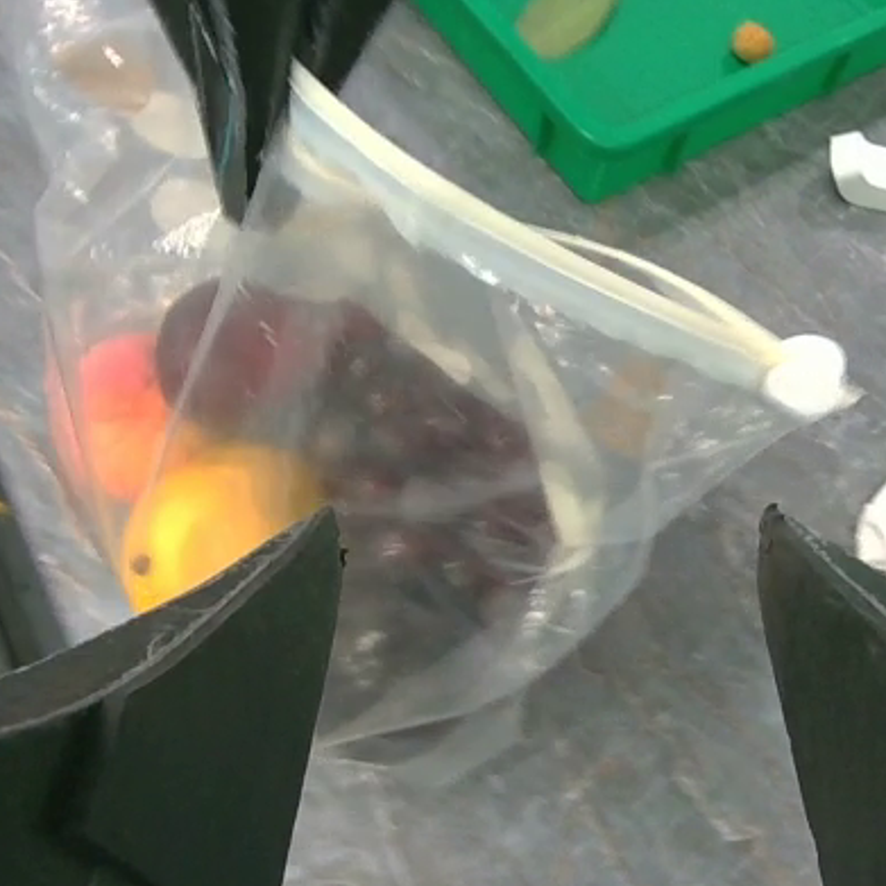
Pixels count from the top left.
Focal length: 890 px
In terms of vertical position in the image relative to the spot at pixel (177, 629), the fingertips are further up.
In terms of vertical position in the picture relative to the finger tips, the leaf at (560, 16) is further up.
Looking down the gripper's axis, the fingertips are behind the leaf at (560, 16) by 0.434 meters.
